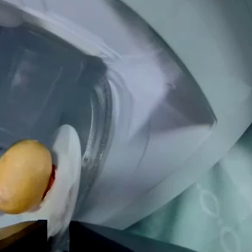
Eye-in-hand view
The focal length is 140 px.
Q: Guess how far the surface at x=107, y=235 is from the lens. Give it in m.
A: Along the camera's viewing axis, the surface at x=107, y=235 is 0.064 m out.
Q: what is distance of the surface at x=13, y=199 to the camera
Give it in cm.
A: The estimated depth of the surface at x=13, y=199 from the camera is 8.8 cm.
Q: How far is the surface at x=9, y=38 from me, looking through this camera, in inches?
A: In camera coordinates, the surface at x=9, y=38 has a depth of 6.7 in.
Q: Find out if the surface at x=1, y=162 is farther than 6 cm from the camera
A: Yes.
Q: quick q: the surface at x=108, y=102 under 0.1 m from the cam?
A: No.
